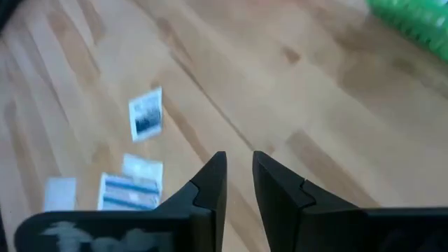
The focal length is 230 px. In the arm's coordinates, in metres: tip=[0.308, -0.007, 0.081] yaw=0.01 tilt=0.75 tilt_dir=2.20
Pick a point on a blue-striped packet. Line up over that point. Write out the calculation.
Blue-striped packet: pixel (128, 194)
Going straight down, the gripper lands at: (287, 170)
Gap right in the image ≈ -0.171 m
Gap up in the image ≈ -0.024 m
Image right, in the arm's axes = (cos(yaw), sin(yaw)) = (cos(0.01), sin(0.01)) = (1.000, 0.010)
Image up, in the arm's axes = (-sin(yaw), cos(yaw)) = (-0.010, 1.000)
Move = gap right × image right + gap up × image up = -0.171 × (1.000, 0.010) + (-0.024) × (-0.010, 1.000) = (-0.171, -0.026) m
New position = tip + move = (0.308, -0.007) + (-0.171, -0.026) = (0.137, -0.033) m
Distance to move = √((-0.171)² + (-0.026)²) = 0.173 m
Lined up before the move (within 0.02 m)? 0.173 ≥ 0.02, so no
